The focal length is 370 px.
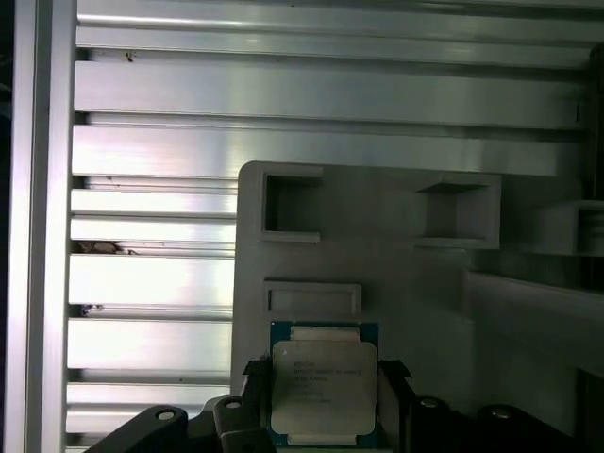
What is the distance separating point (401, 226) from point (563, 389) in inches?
5.73

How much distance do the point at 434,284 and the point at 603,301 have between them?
0.104 metres

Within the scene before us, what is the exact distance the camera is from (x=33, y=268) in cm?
22.4

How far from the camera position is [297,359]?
145 millimetres

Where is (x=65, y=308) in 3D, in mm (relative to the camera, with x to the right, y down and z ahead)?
(-144, 47, 226)

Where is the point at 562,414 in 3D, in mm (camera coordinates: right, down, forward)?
(163, 115, 232)

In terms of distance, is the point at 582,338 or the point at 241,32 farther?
the point at 241,32

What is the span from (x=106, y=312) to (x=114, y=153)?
98 millimetres

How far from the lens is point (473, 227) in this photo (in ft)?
0.680

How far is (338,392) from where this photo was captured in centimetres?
14.5

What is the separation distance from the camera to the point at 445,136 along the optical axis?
0.236 m

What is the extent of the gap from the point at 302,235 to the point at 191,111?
4.31 inches

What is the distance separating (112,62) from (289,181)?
13.6cm

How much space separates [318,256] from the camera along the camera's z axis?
0.738 ft

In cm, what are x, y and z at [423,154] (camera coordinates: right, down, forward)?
(7.6, -4.8, 23.3)

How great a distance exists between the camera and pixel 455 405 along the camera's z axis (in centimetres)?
23.0

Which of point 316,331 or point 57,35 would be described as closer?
point 316,331

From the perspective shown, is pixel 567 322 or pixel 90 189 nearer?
pixel 567 322

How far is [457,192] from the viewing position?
0.215 metres

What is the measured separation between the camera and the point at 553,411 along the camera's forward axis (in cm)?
23.1

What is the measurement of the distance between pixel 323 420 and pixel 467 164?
175mm
